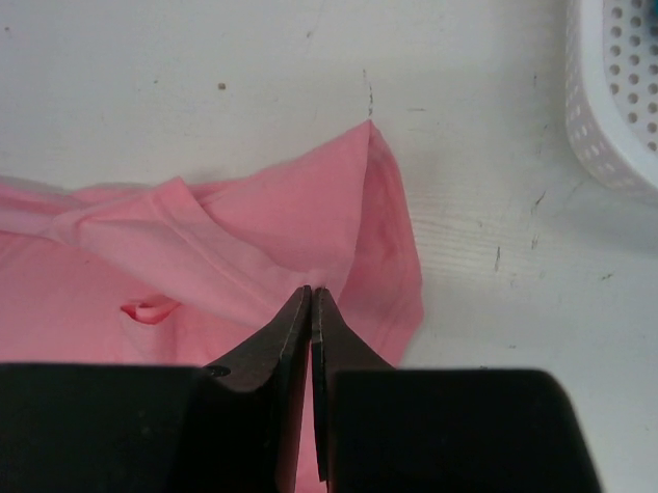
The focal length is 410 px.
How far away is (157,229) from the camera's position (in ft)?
0.956

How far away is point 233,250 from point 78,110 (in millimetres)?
181

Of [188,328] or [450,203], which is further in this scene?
[188,328]

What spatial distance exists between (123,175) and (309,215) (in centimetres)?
15.3

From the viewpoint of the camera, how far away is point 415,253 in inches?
10.46

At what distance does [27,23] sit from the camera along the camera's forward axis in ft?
1.122

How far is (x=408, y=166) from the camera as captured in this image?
0.891 feet

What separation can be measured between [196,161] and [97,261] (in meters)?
0.109

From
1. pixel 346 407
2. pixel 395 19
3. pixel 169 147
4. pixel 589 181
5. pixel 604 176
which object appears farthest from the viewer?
pixel 169 147

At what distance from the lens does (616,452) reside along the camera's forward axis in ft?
0.769

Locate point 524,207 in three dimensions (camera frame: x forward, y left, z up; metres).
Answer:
(0.255, -0.123, 0.025)

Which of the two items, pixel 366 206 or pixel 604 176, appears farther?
pixel 366 206

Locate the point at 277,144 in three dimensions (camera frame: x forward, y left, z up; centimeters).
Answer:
(29.1, 3.7, 7.2)

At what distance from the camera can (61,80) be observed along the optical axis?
33.1cm

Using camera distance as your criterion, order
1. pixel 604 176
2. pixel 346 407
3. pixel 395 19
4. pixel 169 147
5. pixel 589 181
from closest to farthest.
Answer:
1. pixel 346 407
2. pixel 604 176
3. pixel 589 181
4. pixel 395 19
5. pixel 169 147

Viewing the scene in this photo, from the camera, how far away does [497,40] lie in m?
0.266

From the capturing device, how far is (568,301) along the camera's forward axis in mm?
246

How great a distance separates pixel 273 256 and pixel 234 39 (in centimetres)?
16.6

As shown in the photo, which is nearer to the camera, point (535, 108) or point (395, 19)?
point (535, 108)

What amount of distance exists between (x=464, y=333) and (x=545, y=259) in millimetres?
68

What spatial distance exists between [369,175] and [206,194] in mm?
118

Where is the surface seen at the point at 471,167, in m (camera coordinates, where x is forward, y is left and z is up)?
(0.263, -0.092, 0.051)

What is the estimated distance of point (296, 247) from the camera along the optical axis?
27.7 centimetres
